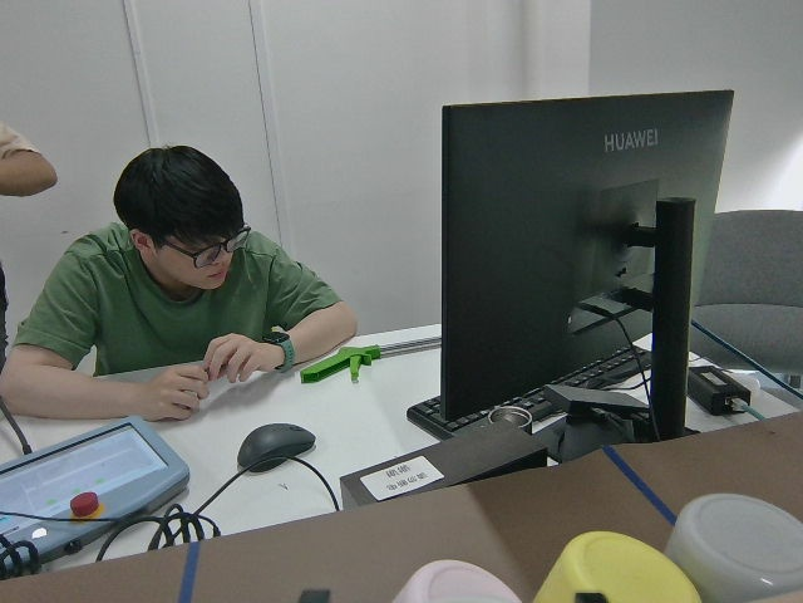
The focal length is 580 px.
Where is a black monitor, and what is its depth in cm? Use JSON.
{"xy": [553, 182], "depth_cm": 59.1}
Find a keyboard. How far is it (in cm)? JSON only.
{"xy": [609, 371], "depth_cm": 95.5}
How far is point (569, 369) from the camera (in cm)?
70.1
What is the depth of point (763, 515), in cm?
25.7
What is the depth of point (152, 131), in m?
2.112
